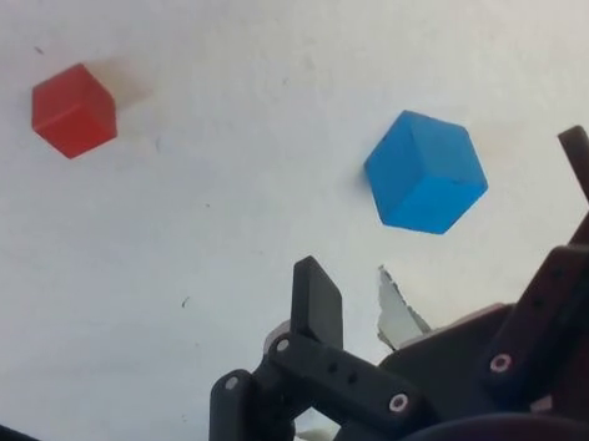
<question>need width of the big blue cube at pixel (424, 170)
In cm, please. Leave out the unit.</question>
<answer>7.8</answer>
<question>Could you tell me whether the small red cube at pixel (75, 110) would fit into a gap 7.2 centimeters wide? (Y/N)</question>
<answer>Y</answer>
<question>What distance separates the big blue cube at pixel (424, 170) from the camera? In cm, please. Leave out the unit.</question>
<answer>43.3</answer>
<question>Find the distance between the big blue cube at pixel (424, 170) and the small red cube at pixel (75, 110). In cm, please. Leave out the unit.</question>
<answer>18.9</answer>
